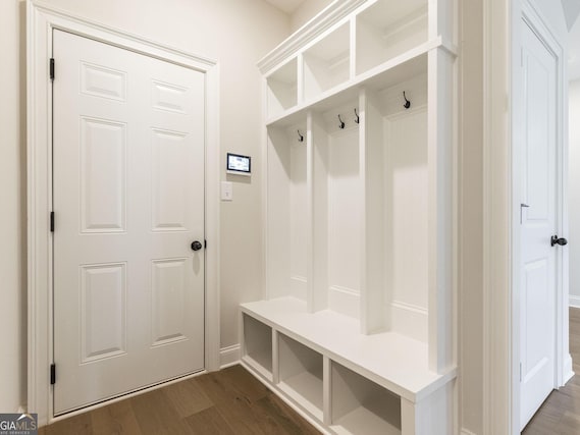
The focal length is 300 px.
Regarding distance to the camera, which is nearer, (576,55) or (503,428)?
(503,428)

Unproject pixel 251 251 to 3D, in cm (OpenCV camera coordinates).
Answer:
(-30, 27, 235)

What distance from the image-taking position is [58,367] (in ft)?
5.46

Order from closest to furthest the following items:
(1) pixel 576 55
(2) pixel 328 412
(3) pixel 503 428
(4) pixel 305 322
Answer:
(3) pixel 503 428, (2) pixel 328 412, (4) pixel 305 322, (1) pixel 576 55

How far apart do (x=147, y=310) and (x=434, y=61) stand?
209cm

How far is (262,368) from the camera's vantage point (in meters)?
2.09

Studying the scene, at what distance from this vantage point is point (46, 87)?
1611 mm

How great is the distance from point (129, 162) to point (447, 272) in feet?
6.15

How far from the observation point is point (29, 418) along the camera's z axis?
1.38 m

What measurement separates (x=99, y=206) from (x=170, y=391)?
4.00ft

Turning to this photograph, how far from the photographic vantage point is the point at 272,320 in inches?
76.2

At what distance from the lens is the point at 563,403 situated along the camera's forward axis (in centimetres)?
169

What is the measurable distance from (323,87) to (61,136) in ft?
5.38

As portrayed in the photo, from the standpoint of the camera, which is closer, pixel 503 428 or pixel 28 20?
pixel 503 428

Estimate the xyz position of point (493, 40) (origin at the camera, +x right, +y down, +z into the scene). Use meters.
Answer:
(0.91, -0.79, 1.29)

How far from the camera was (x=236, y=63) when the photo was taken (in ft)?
7.48

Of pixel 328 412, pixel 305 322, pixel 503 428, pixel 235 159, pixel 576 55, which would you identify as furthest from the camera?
pixel 576 55

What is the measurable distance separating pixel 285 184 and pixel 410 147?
1.08m

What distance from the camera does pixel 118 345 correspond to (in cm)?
183

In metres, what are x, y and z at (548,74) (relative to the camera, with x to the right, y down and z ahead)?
(1.59, -0.88, 1.78)

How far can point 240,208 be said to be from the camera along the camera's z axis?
229 cm

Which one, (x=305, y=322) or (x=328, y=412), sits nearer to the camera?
(x=328, y=412)

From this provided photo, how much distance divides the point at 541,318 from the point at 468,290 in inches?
29.9
